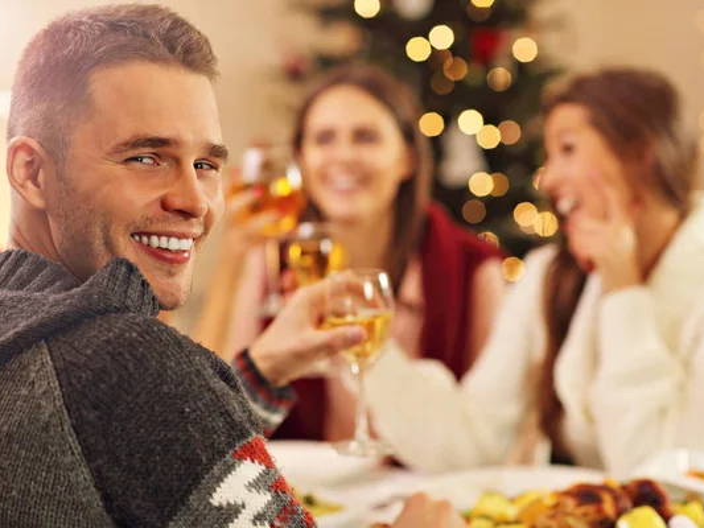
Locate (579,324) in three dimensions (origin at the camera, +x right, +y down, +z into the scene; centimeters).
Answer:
(45, 12, 186)

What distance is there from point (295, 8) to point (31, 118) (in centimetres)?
440

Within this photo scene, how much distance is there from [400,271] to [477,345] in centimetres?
28

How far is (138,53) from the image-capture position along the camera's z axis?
63 cm

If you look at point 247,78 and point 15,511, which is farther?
point 247,78

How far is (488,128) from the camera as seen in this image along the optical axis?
14.5 feet

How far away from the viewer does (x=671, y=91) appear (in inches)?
72.6

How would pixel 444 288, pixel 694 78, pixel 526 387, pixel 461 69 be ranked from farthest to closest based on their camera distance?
pixel 694 78, pixel 461 69, pixel 444 288, pixel 526 387

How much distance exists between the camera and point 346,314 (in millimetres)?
1187

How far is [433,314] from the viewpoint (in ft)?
7.78

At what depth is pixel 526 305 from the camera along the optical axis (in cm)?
207

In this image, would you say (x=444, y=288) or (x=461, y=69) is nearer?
(x=444, y=288)

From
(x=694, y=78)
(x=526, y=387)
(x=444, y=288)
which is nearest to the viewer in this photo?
(x=526, y=387)

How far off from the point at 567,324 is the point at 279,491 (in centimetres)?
147

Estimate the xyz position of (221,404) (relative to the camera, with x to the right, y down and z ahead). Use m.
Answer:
(-0.08, 0.09, 0.59)

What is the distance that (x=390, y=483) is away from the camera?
141 centimetres

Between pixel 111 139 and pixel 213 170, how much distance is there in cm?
9

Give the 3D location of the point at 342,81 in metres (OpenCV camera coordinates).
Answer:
(-0.02, -0.47, 2.40)

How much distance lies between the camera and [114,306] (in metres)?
0.60

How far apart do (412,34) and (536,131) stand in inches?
32.5

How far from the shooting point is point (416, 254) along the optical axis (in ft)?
8.15

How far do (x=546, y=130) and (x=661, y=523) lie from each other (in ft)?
3.88

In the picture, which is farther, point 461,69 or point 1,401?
point 461,69
